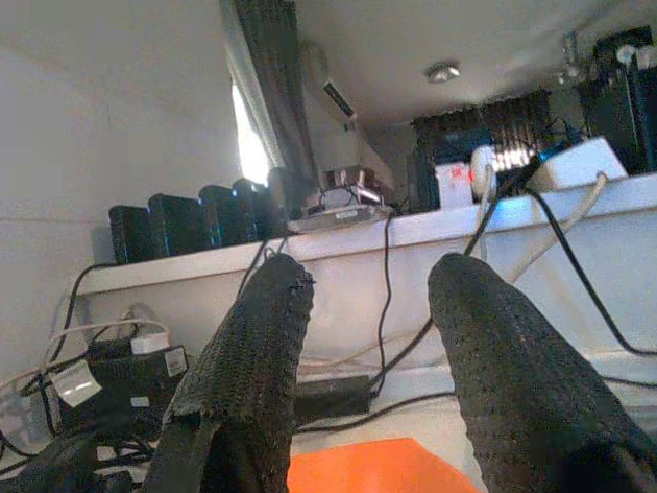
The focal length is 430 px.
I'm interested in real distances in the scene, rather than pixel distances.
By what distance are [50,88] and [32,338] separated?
43.4 cm

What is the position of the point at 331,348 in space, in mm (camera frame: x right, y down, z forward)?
(4, 142, 586)

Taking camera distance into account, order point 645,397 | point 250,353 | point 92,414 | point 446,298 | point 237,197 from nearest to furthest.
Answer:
point 250,353 < point 446,298 < point 645,397 < point 92,414 < point 237,197

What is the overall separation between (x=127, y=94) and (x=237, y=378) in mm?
1018

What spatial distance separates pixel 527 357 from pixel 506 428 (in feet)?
0.037

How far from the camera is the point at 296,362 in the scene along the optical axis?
0.087 m

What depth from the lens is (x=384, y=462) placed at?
0.972 ft

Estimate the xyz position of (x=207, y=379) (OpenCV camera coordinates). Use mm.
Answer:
(-18, 20, 64)

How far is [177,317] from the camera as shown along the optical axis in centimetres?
66.9

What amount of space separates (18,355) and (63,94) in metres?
0.462

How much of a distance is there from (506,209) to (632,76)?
0.278 m

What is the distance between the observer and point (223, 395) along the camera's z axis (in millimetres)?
62

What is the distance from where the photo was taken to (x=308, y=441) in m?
0.478

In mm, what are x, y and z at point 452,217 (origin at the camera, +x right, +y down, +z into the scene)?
(151, -34, 514)

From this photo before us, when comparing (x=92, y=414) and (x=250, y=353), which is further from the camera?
(x=92, y=414)

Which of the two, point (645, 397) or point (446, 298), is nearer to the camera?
point (446, 298)

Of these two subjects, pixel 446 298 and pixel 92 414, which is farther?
pixel 92 414

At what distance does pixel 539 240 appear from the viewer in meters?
0.494

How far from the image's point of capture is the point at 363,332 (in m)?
0.570

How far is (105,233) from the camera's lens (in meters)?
0.799

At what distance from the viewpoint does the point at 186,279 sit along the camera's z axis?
664 millimetres

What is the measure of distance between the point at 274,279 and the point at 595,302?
0.433 m

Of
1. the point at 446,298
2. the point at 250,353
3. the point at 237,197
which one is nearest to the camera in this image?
the point at 250,353
